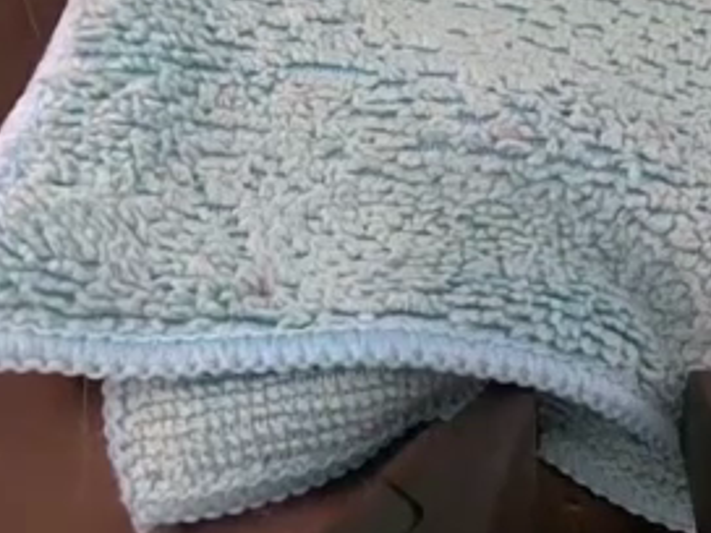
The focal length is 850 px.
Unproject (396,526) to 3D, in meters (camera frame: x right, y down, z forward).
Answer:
(0.003, 0.020, 0.067)

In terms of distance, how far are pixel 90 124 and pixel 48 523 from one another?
0.159ft

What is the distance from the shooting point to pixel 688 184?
0.338 ft

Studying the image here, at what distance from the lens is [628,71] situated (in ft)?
0.355

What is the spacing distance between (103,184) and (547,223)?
5.5 centimetres

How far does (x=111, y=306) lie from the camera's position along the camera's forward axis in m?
0.109

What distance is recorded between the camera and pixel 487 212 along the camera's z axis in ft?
0.348

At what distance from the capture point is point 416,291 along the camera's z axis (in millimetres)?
104

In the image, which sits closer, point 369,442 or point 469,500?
point 469,500

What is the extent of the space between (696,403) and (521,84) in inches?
1.83

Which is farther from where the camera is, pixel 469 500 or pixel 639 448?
pixel 639 448

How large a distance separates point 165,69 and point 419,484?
68 millimetres

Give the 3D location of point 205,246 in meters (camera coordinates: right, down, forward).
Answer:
(-0.018, -0.002, 0.111)

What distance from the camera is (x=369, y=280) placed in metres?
0.106

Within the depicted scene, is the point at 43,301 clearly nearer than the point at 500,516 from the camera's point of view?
No

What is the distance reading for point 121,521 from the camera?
0.107m

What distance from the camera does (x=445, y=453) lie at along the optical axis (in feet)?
0.265

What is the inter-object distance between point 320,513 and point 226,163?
4.6 centimetres

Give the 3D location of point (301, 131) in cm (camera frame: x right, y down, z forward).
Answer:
(-0.6, -1.7, 11.3)

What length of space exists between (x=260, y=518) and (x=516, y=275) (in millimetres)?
43

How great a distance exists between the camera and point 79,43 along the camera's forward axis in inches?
4.58
